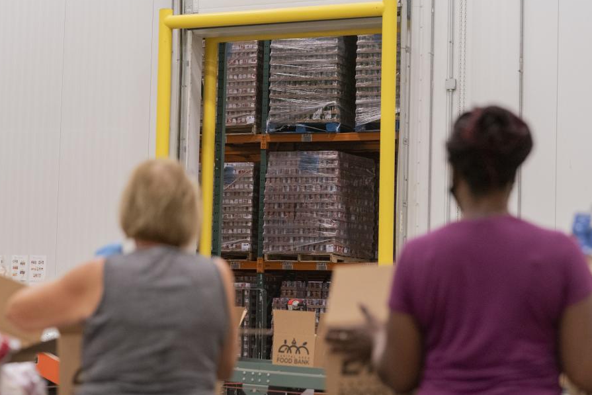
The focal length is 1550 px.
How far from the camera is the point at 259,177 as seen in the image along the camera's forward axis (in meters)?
14.6

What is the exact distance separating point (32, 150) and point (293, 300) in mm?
2948

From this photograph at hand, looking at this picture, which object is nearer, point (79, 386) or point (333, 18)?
point (79, 386)

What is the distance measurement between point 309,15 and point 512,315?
22.2ft

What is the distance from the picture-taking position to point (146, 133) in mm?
10743

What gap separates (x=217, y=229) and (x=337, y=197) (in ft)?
4.39

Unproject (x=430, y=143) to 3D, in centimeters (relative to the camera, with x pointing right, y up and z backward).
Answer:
(84, 33, -964)

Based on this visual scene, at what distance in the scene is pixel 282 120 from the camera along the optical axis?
13702 millimetres

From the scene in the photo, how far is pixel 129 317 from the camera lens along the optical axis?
3439 mm

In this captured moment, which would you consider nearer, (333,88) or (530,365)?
(530,365)

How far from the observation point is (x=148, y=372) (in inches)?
135

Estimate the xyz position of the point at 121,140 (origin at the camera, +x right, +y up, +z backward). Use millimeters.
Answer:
(-1217, 396, -10778)

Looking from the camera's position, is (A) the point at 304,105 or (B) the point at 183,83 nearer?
(B) the point at 183,83

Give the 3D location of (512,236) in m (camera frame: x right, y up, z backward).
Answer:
(0.47, -0.08, -3.32)

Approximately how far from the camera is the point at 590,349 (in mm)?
3275

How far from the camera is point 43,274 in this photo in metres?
10.8

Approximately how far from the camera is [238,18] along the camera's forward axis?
33.1ft

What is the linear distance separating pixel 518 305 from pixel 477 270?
0.11 m

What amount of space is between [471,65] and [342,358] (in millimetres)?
5818

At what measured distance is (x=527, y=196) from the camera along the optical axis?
9337mm

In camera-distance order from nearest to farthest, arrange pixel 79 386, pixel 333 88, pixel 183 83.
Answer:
pixel 79 386
pixel 183 83
pixel 333 88

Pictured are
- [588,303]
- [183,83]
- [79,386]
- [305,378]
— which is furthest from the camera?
[183,83]

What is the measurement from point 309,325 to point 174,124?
201 cm
